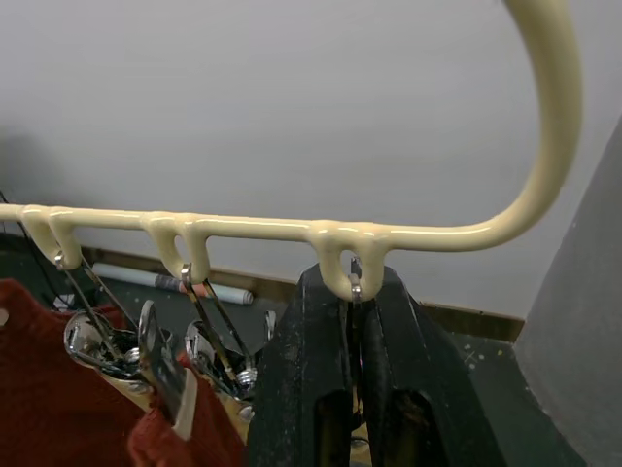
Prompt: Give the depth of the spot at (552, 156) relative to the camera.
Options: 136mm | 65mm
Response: 65mm

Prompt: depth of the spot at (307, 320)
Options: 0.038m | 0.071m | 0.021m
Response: 0.071m

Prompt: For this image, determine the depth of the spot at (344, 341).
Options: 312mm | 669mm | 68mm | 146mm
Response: 68mm

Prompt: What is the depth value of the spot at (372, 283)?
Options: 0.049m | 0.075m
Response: 0.075m

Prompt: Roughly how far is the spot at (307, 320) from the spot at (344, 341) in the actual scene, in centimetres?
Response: 0.8cm.

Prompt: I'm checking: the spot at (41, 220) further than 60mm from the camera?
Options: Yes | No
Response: Yes

